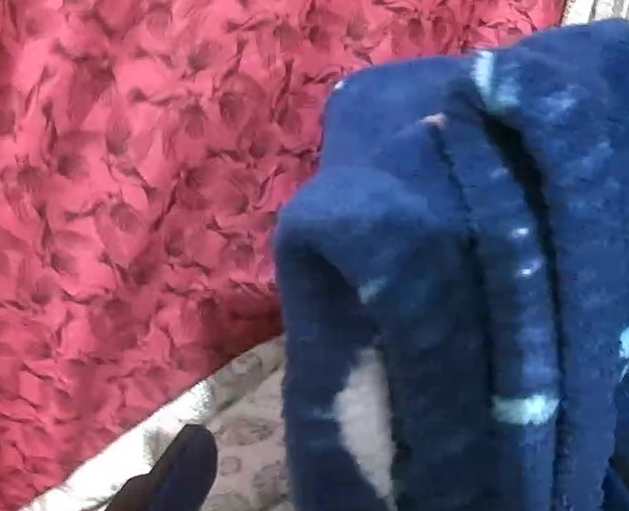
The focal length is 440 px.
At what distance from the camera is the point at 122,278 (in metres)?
0.204

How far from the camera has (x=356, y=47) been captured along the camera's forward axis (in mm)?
218

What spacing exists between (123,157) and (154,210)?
0.031 metres

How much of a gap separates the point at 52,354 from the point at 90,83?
129mm

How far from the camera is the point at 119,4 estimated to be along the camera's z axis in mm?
156

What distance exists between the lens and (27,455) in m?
0.193

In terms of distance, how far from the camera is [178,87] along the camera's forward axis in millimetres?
189

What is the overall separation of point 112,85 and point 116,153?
3.1 centimetres

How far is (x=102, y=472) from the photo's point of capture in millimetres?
178

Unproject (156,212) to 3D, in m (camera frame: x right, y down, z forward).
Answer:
(-0.077, -0.022, 0.204)

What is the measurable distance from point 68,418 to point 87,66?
17.3cm

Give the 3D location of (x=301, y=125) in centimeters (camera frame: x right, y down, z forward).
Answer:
(-0.8, -6.7, 22.2)

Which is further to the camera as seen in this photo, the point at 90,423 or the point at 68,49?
the point at 90,423

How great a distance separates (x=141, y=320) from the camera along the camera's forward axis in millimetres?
213

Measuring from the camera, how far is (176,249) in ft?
0.705

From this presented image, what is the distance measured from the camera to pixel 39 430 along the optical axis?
195mm

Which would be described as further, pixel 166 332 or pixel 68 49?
pixel 166 332

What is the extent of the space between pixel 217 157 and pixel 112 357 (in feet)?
0.371

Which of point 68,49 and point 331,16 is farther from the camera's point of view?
point 331,16

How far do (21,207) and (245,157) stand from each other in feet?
0.369

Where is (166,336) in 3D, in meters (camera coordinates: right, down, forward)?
(-0.078, 0.040, 0.221)
